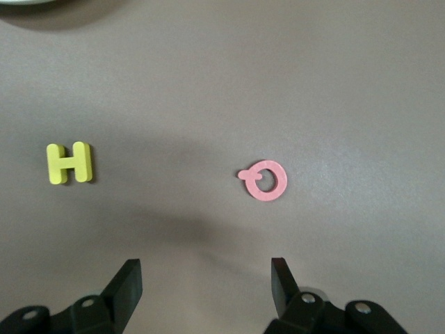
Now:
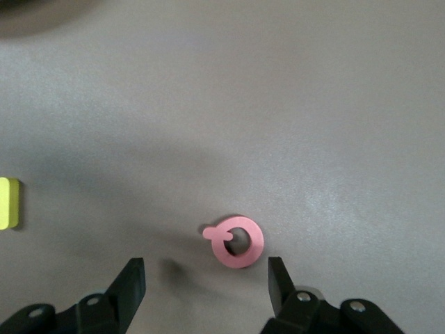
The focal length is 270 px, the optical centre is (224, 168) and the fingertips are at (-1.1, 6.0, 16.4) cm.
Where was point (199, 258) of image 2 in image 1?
[235, 194]
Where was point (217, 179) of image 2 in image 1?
[246, 132]
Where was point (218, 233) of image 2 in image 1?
[250, 174]
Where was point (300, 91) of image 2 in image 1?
[309, 54]
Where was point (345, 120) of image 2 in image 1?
[349, 76]
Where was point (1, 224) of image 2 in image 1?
[82, 178]
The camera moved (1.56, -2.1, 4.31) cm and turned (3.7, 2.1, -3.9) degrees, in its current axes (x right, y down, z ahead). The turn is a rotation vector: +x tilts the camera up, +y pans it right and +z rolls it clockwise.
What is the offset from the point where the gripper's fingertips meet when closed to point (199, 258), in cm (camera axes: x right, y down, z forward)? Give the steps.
Same point in image 1: (235, 194)
Lens distortion: small
Without the rotation = (235, 194) rotated by (-3.7, -2.1, 3.9) degrees = (223, 212)
Shift in y = 212 − 258 = -46 px
Pixels from centre = 212 − 168 = 44 px
Depth = (focal length × move down − pixels from centre × move ahead) / shift = (270 × (-2.1) − 44 × 4.31) / (-46) = (-567 − 189.64) / (-46) = -756.64 / (-46) = 16.4 cm
Right of the camera = (x − centre x) × depth / focal length = (199 − 224) × 16.4 / 270 = -1.5 cm
Down from the camera = (y − centre y) × depth / focal length = (258 − 168) × 16.4 / 270 = 5.5 cm
Offset = (right, down, depth) − fingertips = (-1.5, 5.5, 16.4) − (-1.1, 6.0, 16.4) = (-0.4, -0.5, 0.0) cm
Between the fingers? yes
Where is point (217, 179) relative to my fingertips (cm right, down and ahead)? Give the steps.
Same point in image 1: (246, 132)
Lens distortion: small
Without the rotation = (246, 132) rotated by (-3.7, -2.1, 3.9) degrees = (238, 151)
Shift in y = 151 − 179 = -28 px
Pixels from centre = 151 − 168 = -17 px
Depth = (focal length × move down − pixels from centre × move ahead) / shift = (270 × (-2.1) − (-17) × 4.31) / (-28) = (-567 − (-73.27)) / (-28) = -493.73 / (-28) = 17.6 cm
Right of the camera = (x − centre x) × depth / focal length = (217 − 224) × 17.6 / 270 = -0.5 cm
Down from the camera = (y − centre y) × depth / focal length = (179 − 168) × 17.6 / 270 = 0.7 cm
Offset = (right, down, depth) − fingertips = (-0.5, 0.7, 17.6) − (-1.1, 6.0, 16.4) = (0.6, -5.3, 1.2) cm
Between the fingers? no
